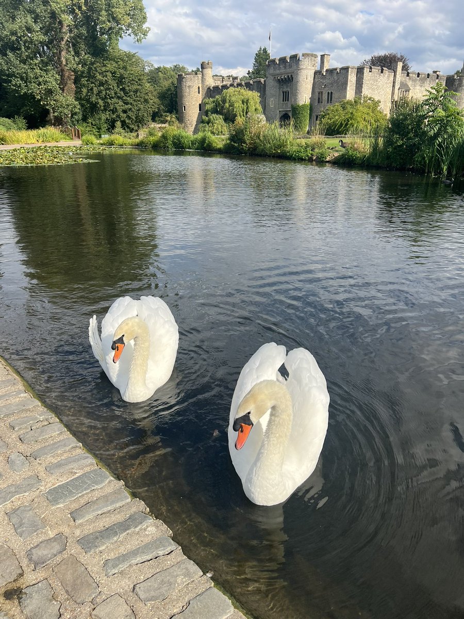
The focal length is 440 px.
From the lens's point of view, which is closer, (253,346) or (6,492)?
(6,492)

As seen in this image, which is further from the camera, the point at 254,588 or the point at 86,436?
the point at 86,436

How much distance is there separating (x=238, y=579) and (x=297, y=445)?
967 millimetres

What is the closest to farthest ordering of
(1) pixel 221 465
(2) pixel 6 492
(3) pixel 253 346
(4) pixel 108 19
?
(2) pixel 6 492
(1) pixel 221 465
(3) pixel 253 346
(4) pixel 108 19

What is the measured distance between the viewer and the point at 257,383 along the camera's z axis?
121 inches

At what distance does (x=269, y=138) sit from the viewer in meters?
32.8

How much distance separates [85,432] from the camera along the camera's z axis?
3824mm

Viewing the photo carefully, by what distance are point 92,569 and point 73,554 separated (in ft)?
0.48

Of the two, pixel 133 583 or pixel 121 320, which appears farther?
pixel 121 320

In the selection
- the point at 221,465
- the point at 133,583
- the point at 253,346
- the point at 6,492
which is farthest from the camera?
the point at 253,346

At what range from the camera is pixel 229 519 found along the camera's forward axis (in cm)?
306

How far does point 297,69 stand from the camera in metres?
50.4

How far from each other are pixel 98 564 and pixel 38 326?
3.98m

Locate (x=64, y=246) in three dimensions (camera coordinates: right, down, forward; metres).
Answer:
(-3.58, -1.34, 9.41)

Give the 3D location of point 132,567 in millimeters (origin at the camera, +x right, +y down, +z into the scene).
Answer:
(-545, 1407, 2402)

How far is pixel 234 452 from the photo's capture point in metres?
3.34

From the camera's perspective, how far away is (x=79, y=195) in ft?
50.7

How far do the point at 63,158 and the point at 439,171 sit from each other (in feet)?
70.7

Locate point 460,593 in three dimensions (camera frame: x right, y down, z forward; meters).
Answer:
(1.35, 1.68, 2.60)

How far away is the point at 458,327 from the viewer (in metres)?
5.84

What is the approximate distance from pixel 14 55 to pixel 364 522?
5326cm

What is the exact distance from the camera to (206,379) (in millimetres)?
4652

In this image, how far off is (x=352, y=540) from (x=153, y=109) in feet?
187
